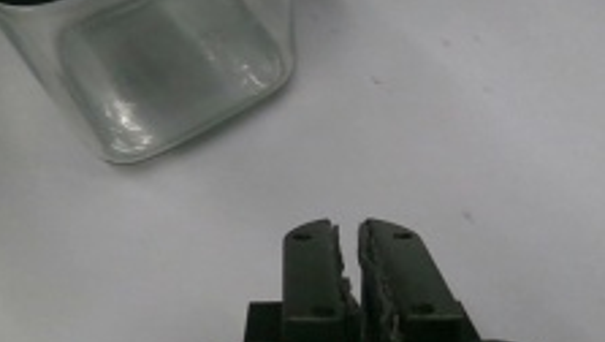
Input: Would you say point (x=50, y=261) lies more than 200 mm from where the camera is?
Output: Nope.
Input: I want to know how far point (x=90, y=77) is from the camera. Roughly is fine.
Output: 20 cm.
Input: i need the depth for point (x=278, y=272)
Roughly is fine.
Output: 16 cm.
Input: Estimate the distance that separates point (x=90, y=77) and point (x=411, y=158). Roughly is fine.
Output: 11 cm.
